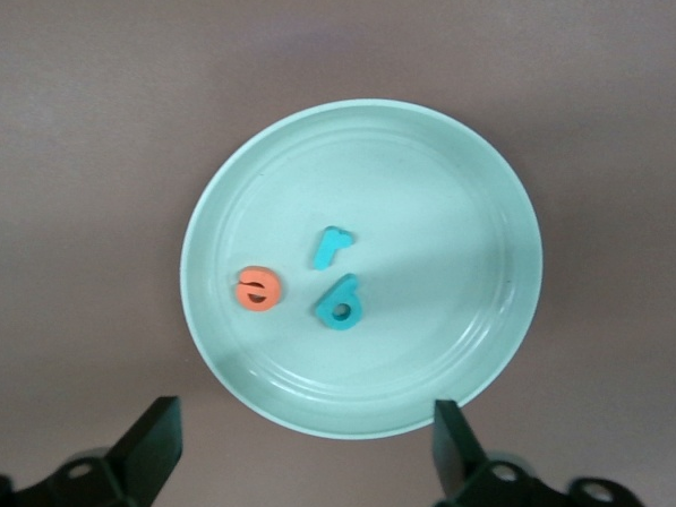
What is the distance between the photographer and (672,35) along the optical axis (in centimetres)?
23.3

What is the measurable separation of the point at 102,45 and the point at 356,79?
0.129m

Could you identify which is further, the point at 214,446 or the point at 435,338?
the point at 214,446

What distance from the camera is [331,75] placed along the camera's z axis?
0.752ft

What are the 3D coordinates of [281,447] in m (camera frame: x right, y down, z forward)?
(-0.038, 0.132, 0.298)

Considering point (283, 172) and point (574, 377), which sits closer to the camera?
point (283, 172)

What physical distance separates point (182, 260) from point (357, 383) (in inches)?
5.19

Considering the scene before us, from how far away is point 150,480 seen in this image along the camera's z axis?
0.410ft

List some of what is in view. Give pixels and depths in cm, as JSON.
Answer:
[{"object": "green plate", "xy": [451, 238], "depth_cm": 25.4}]

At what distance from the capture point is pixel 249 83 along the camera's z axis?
228mm

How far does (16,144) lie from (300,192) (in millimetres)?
152

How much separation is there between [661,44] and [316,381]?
274 mm

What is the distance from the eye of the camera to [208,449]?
29.6 centimetres

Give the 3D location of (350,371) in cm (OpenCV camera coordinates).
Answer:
(0.8, 7.5, 27.7)

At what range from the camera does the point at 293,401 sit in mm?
269

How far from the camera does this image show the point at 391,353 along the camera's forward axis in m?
0.276

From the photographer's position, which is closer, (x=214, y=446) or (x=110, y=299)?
(x=110, y=299)

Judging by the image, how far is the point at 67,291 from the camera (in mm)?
256
